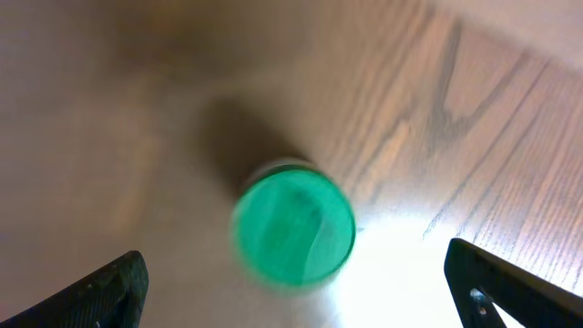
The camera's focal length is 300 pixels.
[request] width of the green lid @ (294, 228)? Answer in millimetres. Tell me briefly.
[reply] The green lid @ (294, 228) is approximately 59 millimetres in width.
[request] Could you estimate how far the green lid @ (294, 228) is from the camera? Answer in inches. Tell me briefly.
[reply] From the viewpoint of this photo, the green lid @ (294, 228) is 5.8 inches away.
